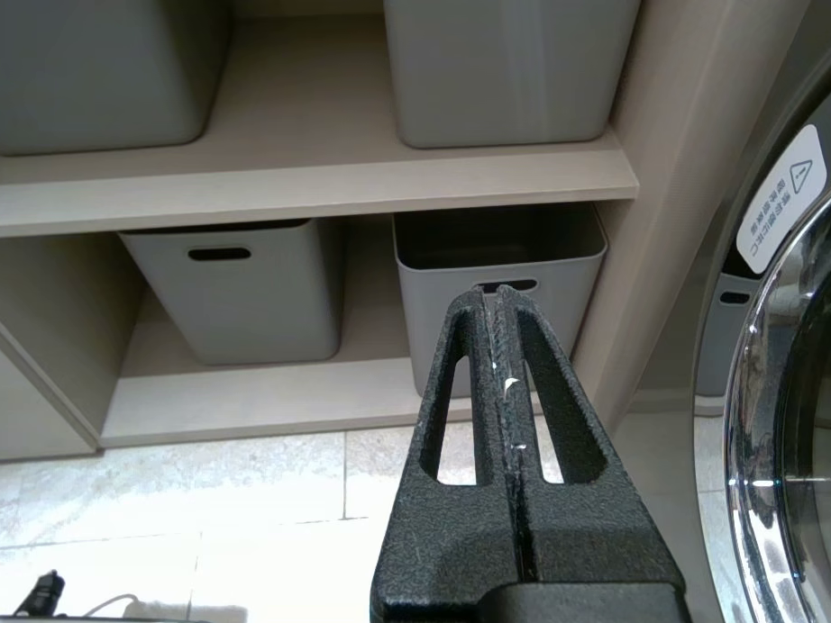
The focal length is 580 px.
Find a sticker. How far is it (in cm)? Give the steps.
Location: (795, 181)
Edges: (742, 254), (820, 146)
Apparent size = √((820 - 742)² + (254 - 146)²) = 133 px
Real size ≈ 8.1 cm
Depth = focal length × real size / apparent size = 580 × 8.1 / 133 = 35.3 cm
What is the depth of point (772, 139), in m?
0.366
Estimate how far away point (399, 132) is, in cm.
60.8
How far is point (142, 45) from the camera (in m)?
0.539
